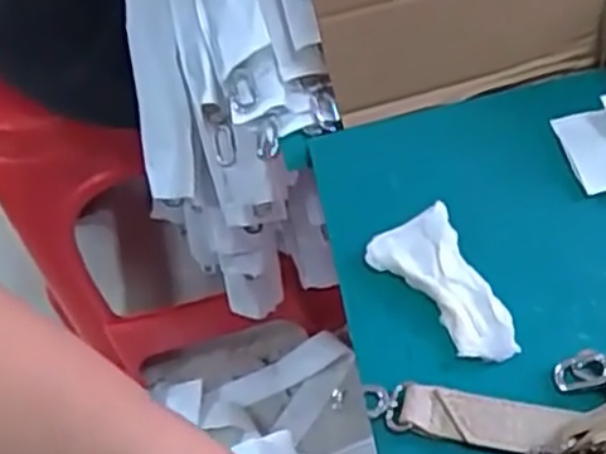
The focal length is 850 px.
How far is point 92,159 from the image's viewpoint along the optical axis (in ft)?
3.237

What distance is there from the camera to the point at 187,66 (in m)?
0.635

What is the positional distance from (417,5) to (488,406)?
0.227 meters

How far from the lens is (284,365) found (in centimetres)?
125.6

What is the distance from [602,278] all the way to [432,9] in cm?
17.9

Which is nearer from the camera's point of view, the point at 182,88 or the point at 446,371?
the point at 446,371

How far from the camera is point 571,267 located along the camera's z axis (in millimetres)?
428

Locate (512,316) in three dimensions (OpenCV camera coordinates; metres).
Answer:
(0.104, 0.044, 0.413)

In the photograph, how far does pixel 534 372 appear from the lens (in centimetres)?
40.0

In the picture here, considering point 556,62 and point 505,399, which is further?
point 556,62

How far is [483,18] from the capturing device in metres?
0.489

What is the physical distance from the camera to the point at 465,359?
1.353 feet

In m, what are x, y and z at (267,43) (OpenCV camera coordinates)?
(-0.019, -0.109, 0.528)

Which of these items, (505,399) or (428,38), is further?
(428,38)

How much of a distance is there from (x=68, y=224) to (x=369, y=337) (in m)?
0.694

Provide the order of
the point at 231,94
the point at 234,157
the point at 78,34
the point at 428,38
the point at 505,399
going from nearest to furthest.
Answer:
1. the point at 505,399
2. the point at 428,38
3. the point at 231,94
4. the point at 234,157
5. the point at 78,34

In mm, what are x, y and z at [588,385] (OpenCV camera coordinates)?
(135, 75, 386)

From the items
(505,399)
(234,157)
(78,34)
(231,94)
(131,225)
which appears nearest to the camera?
(505,399)

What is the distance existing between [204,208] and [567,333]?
0.402 metres

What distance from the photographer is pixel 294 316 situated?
1204 mm

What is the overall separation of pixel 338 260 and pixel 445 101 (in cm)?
12.3

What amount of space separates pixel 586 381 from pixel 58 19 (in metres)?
0.598

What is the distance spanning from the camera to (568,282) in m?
0.423
